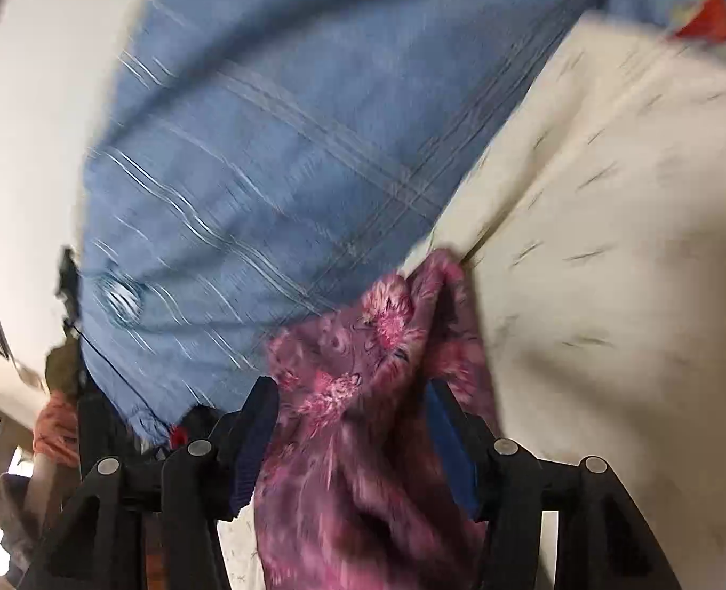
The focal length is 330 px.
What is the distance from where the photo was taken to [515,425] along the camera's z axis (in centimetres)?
12.9

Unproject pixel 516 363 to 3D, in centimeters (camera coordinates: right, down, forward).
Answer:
(7.5, 3.3, 14.6)

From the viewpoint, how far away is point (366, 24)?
0.162 m

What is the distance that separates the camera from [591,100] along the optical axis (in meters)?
0.135

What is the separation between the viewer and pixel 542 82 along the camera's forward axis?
153 millimetres

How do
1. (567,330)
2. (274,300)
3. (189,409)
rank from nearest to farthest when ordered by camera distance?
(567,330) < (274,300) < (189,409)

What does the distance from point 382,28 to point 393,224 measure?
0.144 metres

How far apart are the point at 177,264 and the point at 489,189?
31.1cm

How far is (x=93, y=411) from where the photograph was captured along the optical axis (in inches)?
25.36

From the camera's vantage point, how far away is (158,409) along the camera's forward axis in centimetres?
51.7

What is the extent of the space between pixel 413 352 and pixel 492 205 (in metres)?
0.108

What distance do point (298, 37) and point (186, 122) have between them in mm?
127

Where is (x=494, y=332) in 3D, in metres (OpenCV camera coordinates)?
(0.072, 0.020, 0.169)

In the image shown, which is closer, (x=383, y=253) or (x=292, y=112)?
(x=292, y=112)

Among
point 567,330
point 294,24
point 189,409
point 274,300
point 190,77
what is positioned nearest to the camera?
point 567,330

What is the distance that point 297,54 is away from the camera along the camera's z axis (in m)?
0.183

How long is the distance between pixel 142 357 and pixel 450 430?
1.734 ft

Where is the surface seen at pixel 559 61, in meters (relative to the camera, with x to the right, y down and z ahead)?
(0.128, -0.147, 0.141)

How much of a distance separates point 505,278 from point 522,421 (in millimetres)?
84

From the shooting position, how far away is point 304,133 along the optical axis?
215mm

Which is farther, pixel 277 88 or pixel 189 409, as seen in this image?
pixel 189 409

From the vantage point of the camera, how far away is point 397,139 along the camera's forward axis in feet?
0.670

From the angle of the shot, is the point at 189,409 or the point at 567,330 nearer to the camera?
the point at 567,330
